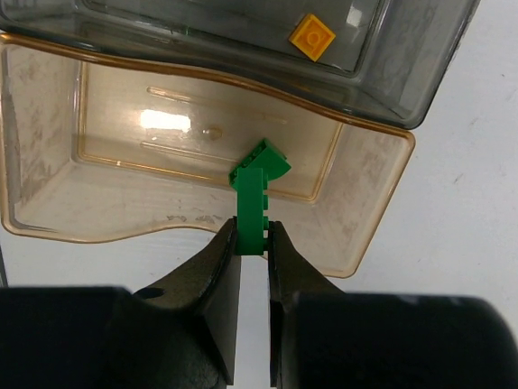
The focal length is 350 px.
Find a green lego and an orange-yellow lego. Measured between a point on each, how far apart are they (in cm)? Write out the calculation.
Green lego: at (252, 202), depth ≈ 13.1 cm
Orange-yellow lego: at (309, 37), depth ≈ 17.4 cm
Offset in the image plane ≈ 8.4 cm
Depth offset = 17.4 - 13.1 = 4.3 cm
Total distance = √(offset in the image plane² + depth offset²) = √(8.4² + 4.3²) = 9.4 cm
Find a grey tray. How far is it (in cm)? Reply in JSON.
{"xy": [433, 47], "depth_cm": 14.1}
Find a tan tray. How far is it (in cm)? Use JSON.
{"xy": [54, 128], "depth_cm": 16.7}
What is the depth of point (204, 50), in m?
0.179
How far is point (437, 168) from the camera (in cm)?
23.4
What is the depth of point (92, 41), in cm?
11.8
